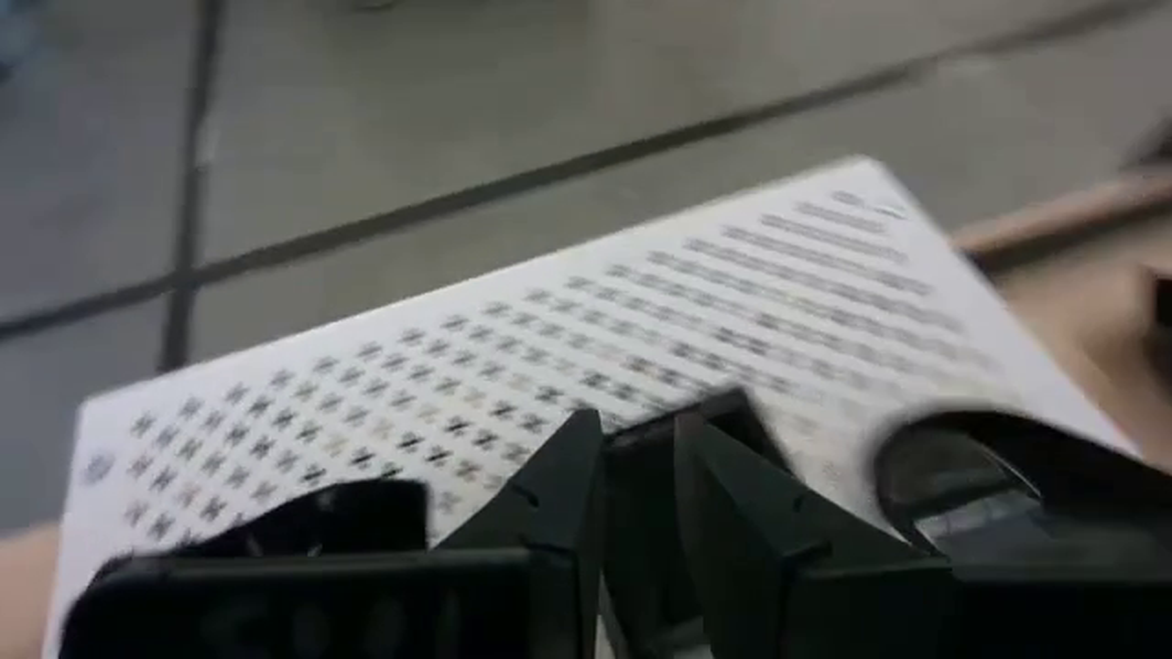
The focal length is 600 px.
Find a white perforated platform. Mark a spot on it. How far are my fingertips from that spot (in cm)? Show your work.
Where the fingertips would meet: pixel (646, 438), depth ≈ 11.0 cm
White perforated platform: pixel (795, 291), depth ≈ 21.2 cm
Ahead = object depth − fingertip depth = 21.2 − 11.0 = 10.2 cm
Right of the fingertips ≈ 6.3 cm
Down from the fingertips ≈ -3.4 cm
Straight-line distance = √(ahead² + right² + down²) = √(10.2² + 6.3² + (-3.4)²) = 12.5 cm
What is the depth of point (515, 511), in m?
0.068
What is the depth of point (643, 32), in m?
2.046
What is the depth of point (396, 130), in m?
1.843
